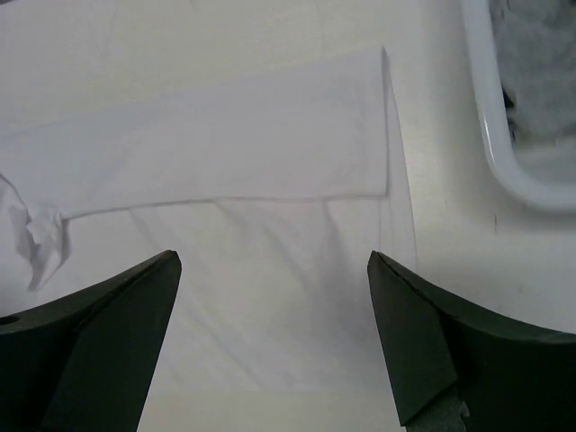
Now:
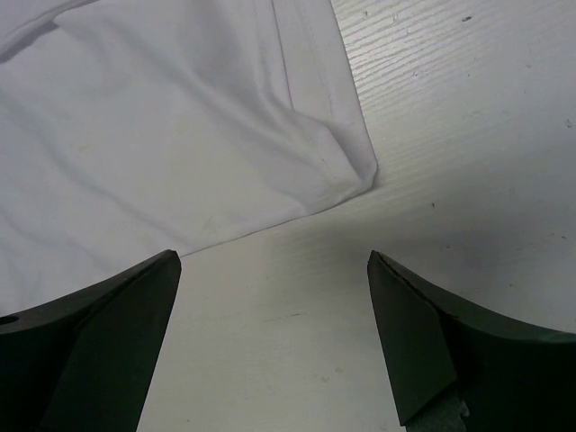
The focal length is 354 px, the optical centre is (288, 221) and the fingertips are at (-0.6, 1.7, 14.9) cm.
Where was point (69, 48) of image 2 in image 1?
[217, 219]
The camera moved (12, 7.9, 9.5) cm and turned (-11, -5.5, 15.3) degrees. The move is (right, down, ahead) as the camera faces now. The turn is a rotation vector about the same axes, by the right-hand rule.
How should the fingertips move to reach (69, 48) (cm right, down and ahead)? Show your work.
Same point in image 1: (217, 219)
Lens distortion: small
Corrected for the turn = (217, 219) rotated by (11, 5.5, -15.3) degrees = (244, 166)
Disparity in x = 244 - 69 = 175 px
Pixels from centre = 244 - 288 = -44 px
Depth = (focal length · move right - pixels from centre · move ahead) / disparity = (354 · 12 - (-44) · 9.5) / 175 = (4248 - (-418)) / 175 = 4666 / 175 = 26.7 cm
Right of the camera ≈ -16.8 cm
Down from the camera ≈ -13.3 cm
From the fingertips = (right, down, depth) - fingertips = (-16.8, -13.3, 26.7) - (-0.6, 1.7, 14.9) = (-16.2, -15.0, 11.8) cm
Between the fingers? no
